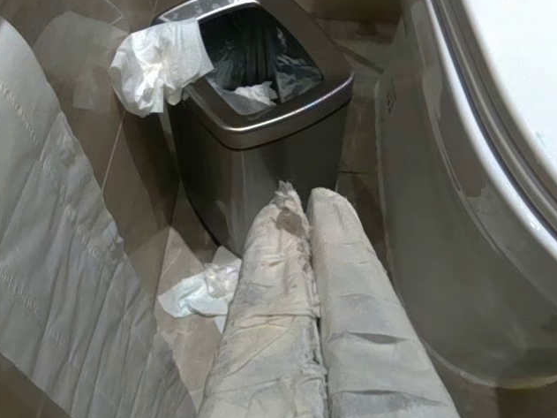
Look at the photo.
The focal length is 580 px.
distance from the small steel waste bin near (258, 113) to point (0, 118) is roughly 43cm
For point (298, 9) versus the small steel waste bin near (258, 113), closer to the camera is the small steel waste bin near (258, 113).
The photo places point (101, 70) at a depth of 56cm.
From where the picture was taken, point (406, 219) is about 80cm away.
Between point (33, 311) and point (151, 249), the object deeper in the scene is point (151, 249).
Along the camera's viewing axis, point (0, 118) is 20cm out.
Seen from the camera, point (182, 279) lies at a depth of 85cm.
